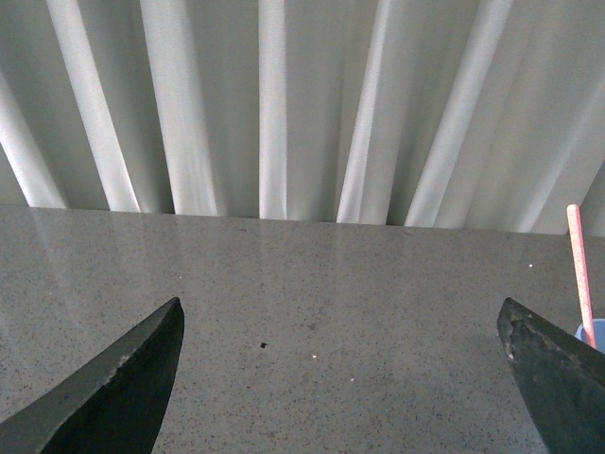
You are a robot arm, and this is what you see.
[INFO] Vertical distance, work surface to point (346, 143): 0.141m
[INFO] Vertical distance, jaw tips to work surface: 0.264m
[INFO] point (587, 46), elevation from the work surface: 0.292m
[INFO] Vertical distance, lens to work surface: 0.335m
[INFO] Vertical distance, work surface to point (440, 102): 0.208m
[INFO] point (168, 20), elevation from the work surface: 0.308m
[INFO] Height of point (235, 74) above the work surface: 0.238m
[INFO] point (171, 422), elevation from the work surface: 0.000m
